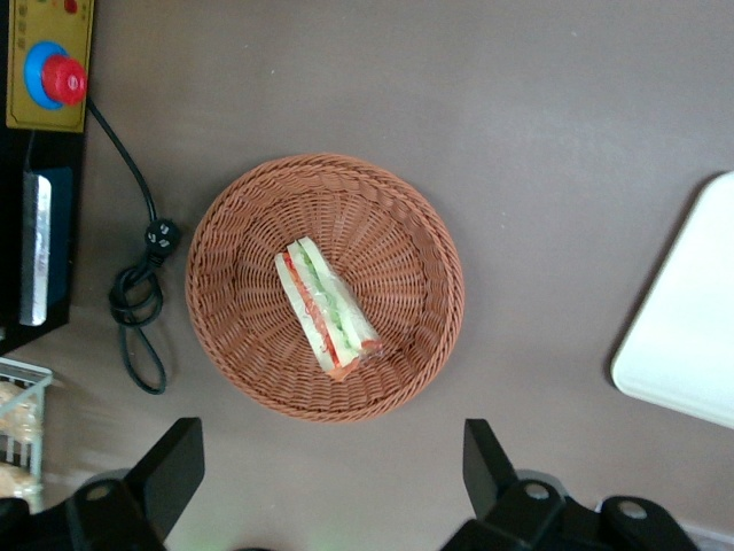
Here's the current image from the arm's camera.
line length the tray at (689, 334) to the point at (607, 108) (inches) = 10.7
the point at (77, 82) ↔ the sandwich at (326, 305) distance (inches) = 12.2
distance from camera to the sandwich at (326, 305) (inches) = 16.9
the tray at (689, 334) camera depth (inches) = 19.8
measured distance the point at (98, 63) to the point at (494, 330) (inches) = 20.5
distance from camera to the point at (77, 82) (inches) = 16.1
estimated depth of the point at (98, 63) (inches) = 18.3
